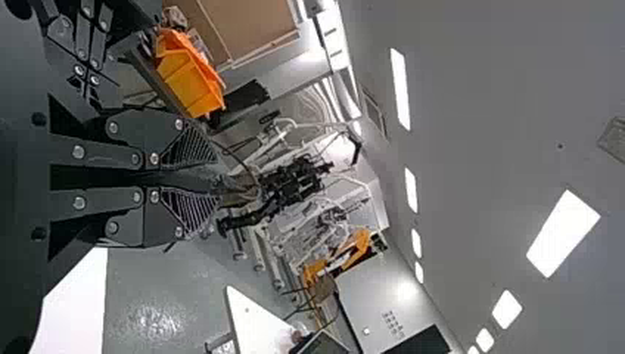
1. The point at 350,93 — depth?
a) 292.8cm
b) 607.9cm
b
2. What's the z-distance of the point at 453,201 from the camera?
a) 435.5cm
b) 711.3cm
a
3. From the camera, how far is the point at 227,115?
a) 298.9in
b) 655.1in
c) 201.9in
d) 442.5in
c
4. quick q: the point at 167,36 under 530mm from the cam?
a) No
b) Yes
a
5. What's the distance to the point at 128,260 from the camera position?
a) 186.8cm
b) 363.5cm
a
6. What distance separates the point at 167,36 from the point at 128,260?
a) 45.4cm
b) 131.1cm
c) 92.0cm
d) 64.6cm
b
